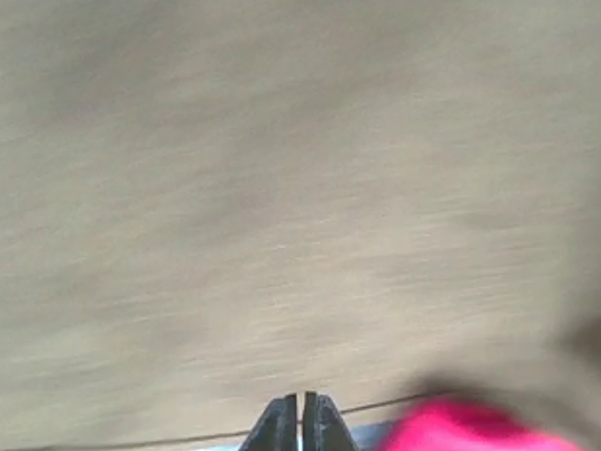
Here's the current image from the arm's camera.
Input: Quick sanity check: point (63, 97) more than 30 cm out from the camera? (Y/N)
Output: N
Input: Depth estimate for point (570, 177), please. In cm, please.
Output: Close to 24.9 cm.
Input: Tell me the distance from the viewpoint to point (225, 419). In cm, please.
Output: Approximately 25.5 cm.
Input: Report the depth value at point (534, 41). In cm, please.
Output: It's about 21.3 cm away.
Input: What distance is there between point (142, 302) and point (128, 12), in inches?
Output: Close to 3.1 in.
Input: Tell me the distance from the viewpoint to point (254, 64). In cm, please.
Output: Somewhere near 18.8 cm.
